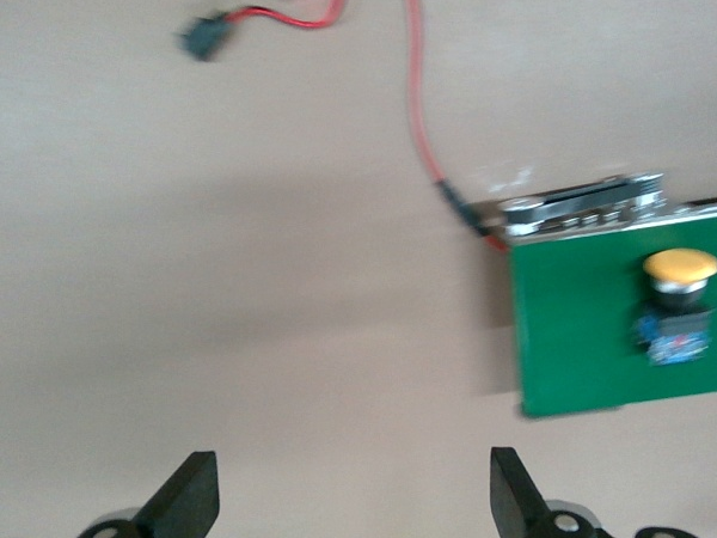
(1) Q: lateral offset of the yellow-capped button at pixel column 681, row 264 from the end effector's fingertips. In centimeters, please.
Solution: That's 21.5 centimeters to the right.
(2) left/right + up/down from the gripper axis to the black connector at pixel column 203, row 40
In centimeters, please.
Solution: You'd move 12.0 centimeters to the left and 22.1 centimeters up.
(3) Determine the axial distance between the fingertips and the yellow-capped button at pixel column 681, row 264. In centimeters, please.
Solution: 16.0 centimeters more.
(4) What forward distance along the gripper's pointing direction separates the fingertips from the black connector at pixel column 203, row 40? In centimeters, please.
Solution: The black connector at pixel column 203, row 40: 18.3 centimeters.
